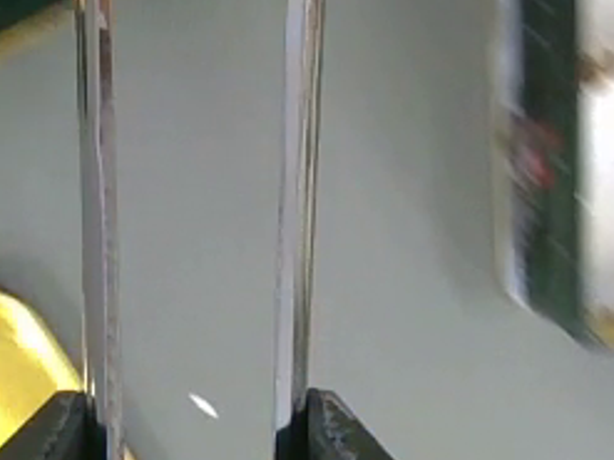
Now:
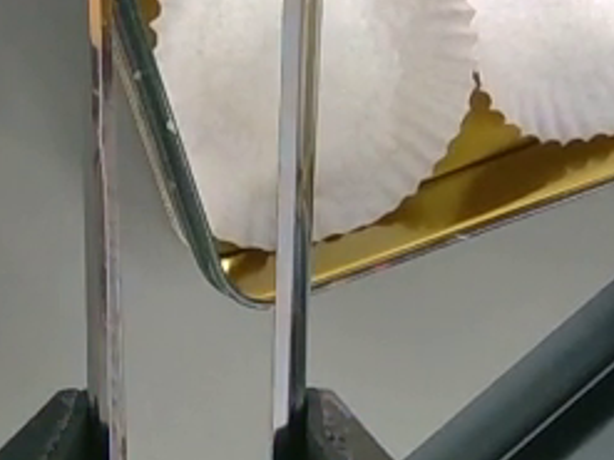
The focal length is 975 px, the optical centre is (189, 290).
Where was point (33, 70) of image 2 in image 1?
[436, 143]
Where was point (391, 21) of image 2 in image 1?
out of view
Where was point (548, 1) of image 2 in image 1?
out of view
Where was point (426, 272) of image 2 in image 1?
out of view
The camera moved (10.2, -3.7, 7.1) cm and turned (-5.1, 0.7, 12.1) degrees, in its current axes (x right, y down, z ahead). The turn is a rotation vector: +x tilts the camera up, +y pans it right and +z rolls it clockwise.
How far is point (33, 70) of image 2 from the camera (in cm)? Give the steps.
Match in image 1: (436, 143)
Lens distortion: small
Corrected for the turn = (436, 143) rotated by (5.1, -0.7, -12.1) degrees = (382, 5)
Disparity in x = 382 - 33 = 349 px
Pixels from centre = 382 - 189 = 193 px
Depth = (focal length * move right - pixels from centre * move ahead) / disparity = (975 * 10.2 - 193 * 7.1) / 349 = (9945 - 1370.3) / 349 = 8574.7 / 349 = 24.6 cm
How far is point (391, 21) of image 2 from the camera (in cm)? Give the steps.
Match in image 1: out of view, so can't triangulate
Depth: about 23.9 cm
